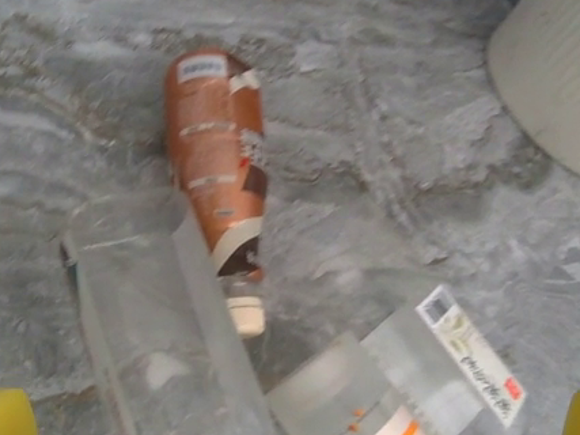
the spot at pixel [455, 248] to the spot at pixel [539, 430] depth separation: 5.3cm
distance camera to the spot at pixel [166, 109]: 31.2cm
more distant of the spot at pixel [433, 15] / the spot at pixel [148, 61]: the spot at pixel [433, 15]
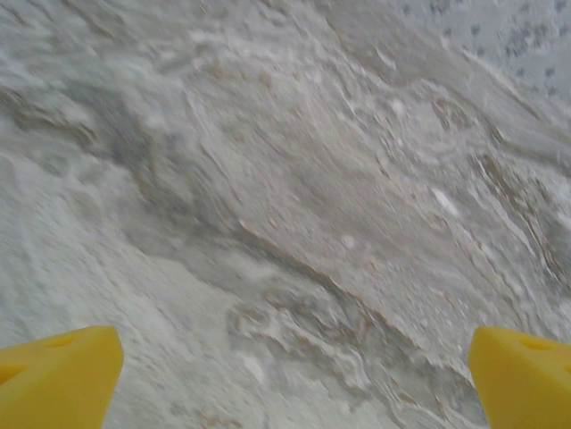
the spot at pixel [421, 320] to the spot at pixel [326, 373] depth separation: 3.7cm
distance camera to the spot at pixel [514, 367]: 7.6cm
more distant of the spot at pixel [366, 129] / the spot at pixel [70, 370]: the spot at pixel [366, 129]
